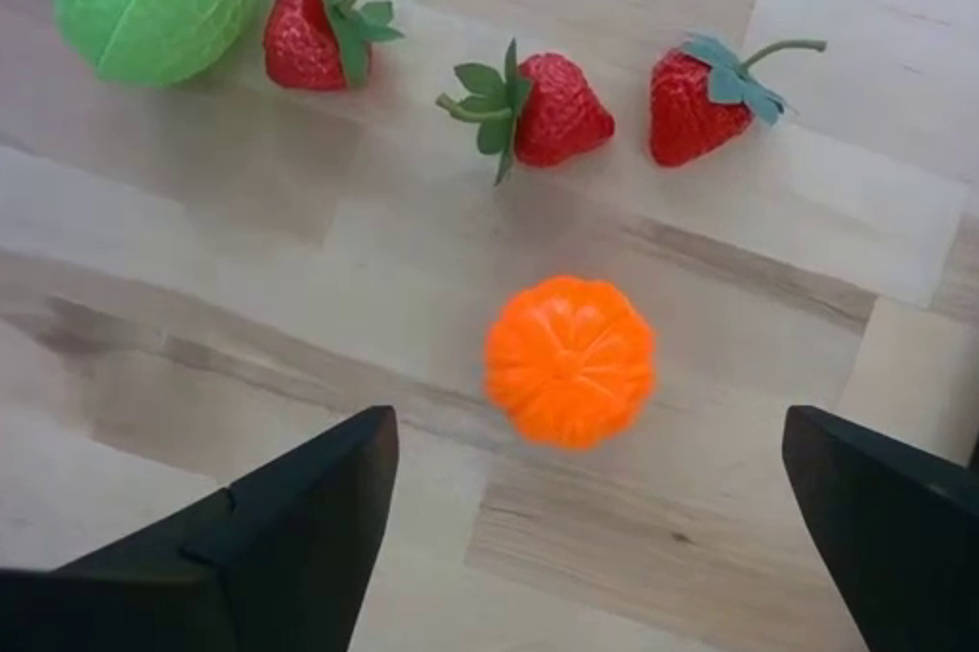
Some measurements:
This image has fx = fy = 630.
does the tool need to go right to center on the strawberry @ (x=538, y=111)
no
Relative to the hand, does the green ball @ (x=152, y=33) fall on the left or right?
left
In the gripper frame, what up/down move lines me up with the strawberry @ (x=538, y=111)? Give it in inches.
up by 2.0 inches
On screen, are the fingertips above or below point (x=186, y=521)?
above
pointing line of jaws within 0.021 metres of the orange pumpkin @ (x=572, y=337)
yes
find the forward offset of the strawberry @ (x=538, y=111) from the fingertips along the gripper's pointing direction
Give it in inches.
3.7 inches
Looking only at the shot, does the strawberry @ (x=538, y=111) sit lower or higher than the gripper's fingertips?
higher
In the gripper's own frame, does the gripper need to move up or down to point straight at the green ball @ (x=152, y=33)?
up
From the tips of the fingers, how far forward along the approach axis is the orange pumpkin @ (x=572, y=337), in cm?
6.6 centimetres
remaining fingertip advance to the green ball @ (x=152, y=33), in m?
0.093 metres
